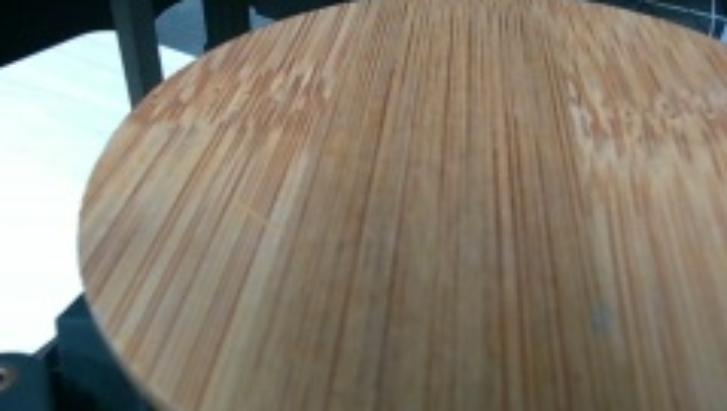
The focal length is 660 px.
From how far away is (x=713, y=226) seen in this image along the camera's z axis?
0.065 meters

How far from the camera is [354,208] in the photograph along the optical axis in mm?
70

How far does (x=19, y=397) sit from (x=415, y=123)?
5.3 centimetres

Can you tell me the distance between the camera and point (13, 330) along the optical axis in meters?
0.291

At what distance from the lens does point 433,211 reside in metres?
0.069

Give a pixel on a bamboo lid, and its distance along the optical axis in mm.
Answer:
(497, 245), 65 mm

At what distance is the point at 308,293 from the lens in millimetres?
62

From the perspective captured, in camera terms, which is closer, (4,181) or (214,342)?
(214,342)

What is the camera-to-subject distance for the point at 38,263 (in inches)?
12.77

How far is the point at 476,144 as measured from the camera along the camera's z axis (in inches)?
3.07

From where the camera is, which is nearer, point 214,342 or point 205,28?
point 214,342

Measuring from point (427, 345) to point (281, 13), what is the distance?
1.784m

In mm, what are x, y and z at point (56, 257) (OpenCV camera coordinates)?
(-148, 25, 327)

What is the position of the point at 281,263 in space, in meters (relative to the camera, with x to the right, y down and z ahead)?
(-0.008, 0.006, 0.065)

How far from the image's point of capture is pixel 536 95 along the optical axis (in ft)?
0.281

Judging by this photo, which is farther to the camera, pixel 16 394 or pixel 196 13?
pixel 196 13
